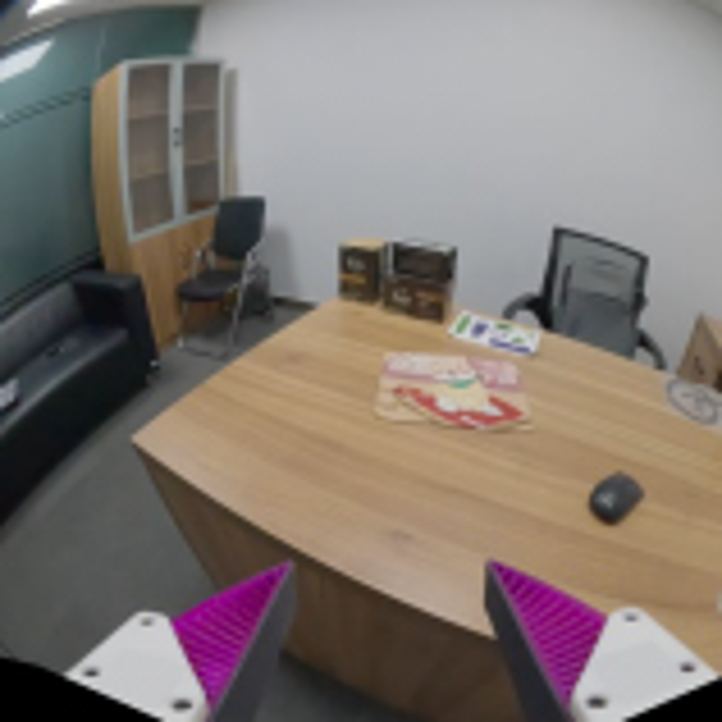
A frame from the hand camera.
From the mouse at pixel column 614, row 495 to the wooden worktop at pixel column 340, row 468 it is 38.3 cm.
In camera coordinates, the wooden worktop at pixel column 340, row 468 has a depth of 53.5 cm.
The camera's distance to the mouse at pixel column 614, row 495 comes out to 43.4 cm.
